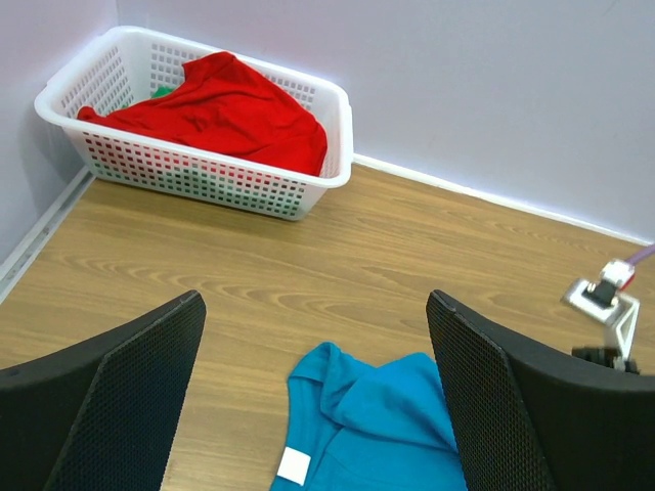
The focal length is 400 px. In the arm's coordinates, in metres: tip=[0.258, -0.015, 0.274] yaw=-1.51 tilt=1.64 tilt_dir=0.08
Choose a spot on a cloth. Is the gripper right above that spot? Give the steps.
Cloth: pixel (374, 430)
Going straight down, the gripper lands at: (235, 483)
Offset right in the picture ≈ 0.122 m
Offset up in the picture ≈ 0.053 m
Picture right, in the arm's axes = (cos(yaw), sin(yaw)) = (cos(-1.51), sin(-1.51)) = (0.061, -0.998)
Picture up, in the arm's axes = (-sin(yaw), cos(yaw)) = (0.998, 0.061)
Move = offset right × picture right + offset up × picture up = 0.122 × (0.061, -0.998) + 0.053 × (0.998, 0.061) = (0.060, -0.119) m
Goal = tip + move = (0.258, -0.015) + (0.060, -0.119) = (0.318, -0.134) m
Length of the move = √(0.060² + (-0.119)²) = 0.133 m
Lined up (within 0.02 m)? 0.133 ≥ 0.02, so no
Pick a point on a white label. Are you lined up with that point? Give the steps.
White label: pixel (294, 465)
Going straight down, the gripper lands at: (235, 483)
Offset right in the picture ≈ 0.047 m
Offset up in the picture ≈ 0.016 m
Picture right, in the arm's axes = (cos(yaw), sin(yaw)) = (cos(-1.51), sin(-1.51)) = (0.061, -0.998)
Picture up, in the arm's axes = (-sin(yaw), cos(yaw)) = (0.998, 0.061)
Move = offset right × picture right + offset up × picture up = 0.047 × (0.061, -0.998) + 0.016 × (0.998, 0.061) = (0.019, -0.046) m
Goal = tip + move = (0.258, -0.015) + (0.019, -0.046) = (0.277, -0.061) m
Length of the move = √(0.019² + (-0.046)²) = 0.050 m
Lined up (within 0.02 m)? 0.050 ≥ 0.02, so no
